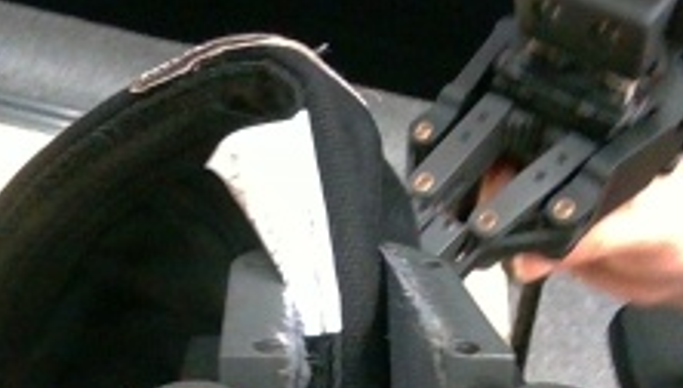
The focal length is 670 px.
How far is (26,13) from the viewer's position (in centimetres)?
148.0

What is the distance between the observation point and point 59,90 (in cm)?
133.3

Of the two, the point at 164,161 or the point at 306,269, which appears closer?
the point at 306,269

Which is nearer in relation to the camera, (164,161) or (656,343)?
(164,161)

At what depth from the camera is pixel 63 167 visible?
0.363ft

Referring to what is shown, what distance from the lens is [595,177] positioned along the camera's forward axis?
0.206 m

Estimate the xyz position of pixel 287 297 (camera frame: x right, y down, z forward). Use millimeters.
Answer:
(-7, 14, 90)

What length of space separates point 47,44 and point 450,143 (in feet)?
4.599

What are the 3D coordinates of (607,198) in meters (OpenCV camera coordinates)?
(0.080, 0.002, 0.211)

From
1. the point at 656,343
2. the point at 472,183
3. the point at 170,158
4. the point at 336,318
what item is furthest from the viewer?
the point at 656,343

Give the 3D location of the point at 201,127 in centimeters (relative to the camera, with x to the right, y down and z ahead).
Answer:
(-2.3, -1.0, 10.7)

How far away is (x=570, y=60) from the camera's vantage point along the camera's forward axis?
232 millimetres

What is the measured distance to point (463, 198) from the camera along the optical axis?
0.236 m

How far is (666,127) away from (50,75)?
4.447ft

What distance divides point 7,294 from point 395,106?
4.162ft

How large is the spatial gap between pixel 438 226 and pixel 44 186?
0.119 m

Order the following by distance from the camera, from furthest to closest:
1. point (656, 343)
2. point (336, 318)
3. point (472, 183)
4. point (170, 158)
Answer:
point (656, 343)
point (472, 183)
point (170, 158)
point (336, 318)

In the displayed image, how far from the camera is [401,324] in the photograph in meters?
0.090

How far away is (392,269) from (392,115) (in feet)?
4.126

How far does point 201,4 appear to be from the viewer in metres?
1.328

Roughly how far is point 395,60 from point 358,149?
1.285 m

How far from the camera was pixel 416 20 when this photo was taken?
1.302 meters

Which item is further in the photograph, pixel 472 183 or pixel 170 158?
pixel 472 183
